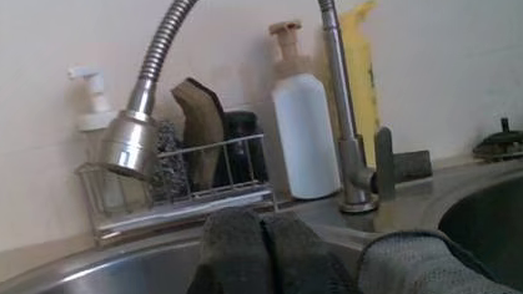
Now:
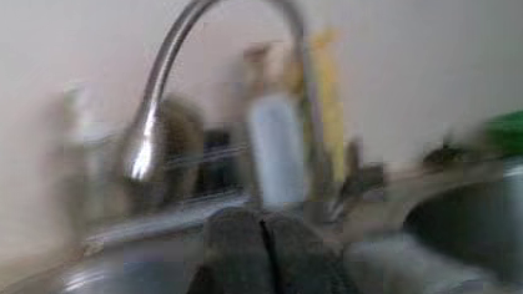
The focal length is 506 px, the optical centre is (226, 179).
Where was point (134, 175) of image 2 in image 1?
[123, 163]
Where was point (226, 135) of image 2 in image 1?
[251, 120]
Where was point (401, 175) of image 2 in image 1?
[453, 161]
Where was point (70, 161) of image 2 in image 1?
[88, 147]
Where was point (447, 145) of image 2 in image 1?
[506, 128]
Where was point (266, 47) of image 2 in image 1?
[292, 24]
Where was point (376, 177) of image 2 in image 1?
[416, 166]
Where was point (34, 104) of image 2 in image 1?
[53, 88]
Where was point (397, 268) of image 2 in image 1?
[422, 272]
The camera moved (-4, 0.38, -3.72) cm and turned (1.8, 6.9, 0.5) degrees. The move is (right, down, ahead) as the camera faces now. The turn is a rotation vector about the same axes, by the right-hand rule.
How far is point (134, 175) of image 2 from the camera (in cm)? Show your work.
Same point in image 1: (123, 163)
Lens distortion: small
Corrected for the turn = (123, 163) rotated by (-1.8, -6.9, -0.5) degrees = (58, 180)
Shift in x = 58 - 134 = -76 px
Pixels from centre = 58 - 226 = -168 px
Depth = (focal length * move right - pixels from centre * move ahead) / shift = (506 * (-4) - (-168) * (-3.72)) / (-76) = (-2024 - 624.96) / (-76) = -2648.96 / (-76) = 34.9 cm
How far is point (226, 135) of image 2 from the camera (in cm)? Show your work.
Same point in image 1: (251, 120)
Lens distortion: small
Corrected for the turn = (251, 120) rotated by (-1.8, -6.9, -0.5) degrees = (190, 136)
Shift in x = 190 - 226 = -36 px
Pixels from centre = 190 - 226 = -36 px
Depth = (focal length * move right - pixels from centre * move ahead) / shift = (506 * (-4) - (-36) * (-3.72)) / (-36) = (-2024 - 133.92) / (-36) = -2157.92 / (-36) = 59.9 cm
